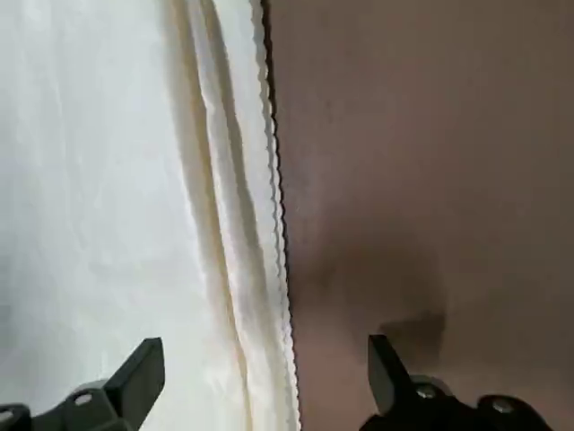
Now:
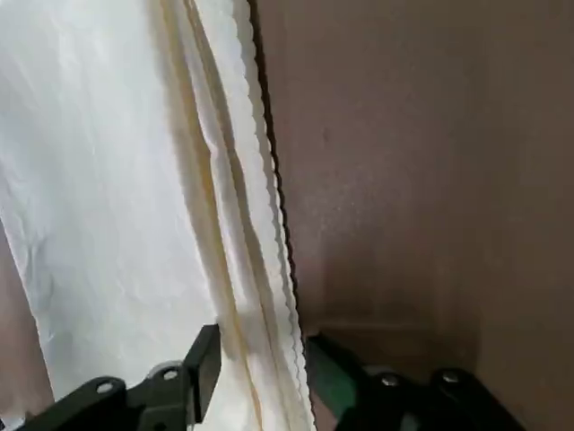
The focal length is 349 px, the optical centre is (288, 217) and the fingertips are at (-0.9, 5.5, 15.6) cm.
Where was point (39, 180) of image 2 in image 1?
out of view
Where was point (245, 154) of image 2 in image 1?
[246, 116]
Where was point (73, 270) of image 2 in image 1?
[22, 238]
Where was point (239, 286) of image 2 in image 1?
[230, 248]
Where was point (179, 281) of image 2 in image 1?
[159, 243]
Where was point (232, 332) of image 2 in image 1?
[220, 294]
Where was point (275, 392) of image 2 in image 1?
[264, 356]
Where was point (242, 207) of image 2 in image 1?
[238, 169]
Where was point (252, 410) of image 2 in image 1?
[236, 368]
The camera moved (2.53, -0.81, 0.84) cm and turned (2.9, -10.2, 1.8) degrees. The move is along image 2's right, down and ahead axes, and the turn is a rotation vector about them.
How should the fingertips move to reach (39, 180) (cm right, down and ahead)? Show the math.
Match in image 1: out of view, so can't triangulate
Estimated depth ~ 28.0 cm
Right of the camera ~ -20.2 cm
Down from the camera ~ -2.9 cm
From the fingertips = (right, down, depth) - fingertips = (-20.2, -2.9, 28.0) - (-0.9, 5.5, 15.6) = (-19.3, -8.4, 12.4) cm
If I closed now, would that point be between the fingertips? no
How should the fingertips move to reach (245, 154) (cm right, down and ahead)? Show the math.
Match in image 1: (246, 116)
Lens distortion: small
Corrected for the turn = (246, 116) rotated by (-2.9, 10.2, -1.8) degrees = (306, 136)
Parallax in x = 306 - 245 = 61 px
Pixels from centre = 306 - 288 = 18 px
Depth = (focal length * move right - pixels from centre * move ahead) / parallax = (349 * 2.53 - 18 * 0.84) / 61 = (882.97 - 15.12) / 61 = 867.85 / 61 = 14.2 cm
Right of the camera = (x - centre x) * depth / focal length = (245 - 288) * 14.2 / 349 = -1.7 cm
Down from the camera = (y - centre y) * depth / focal length = (154 - 217) * 14.2 / 349 = -2.6 cm
From the fingertips = (right, down, depth) - fingertips = (-1.7, -2.6, 14.2) - (-0.9, 5.5, 15.6) = (-0.8, -8.1, -1.4) cm
If I closed now, would that point be between the fingertips? no
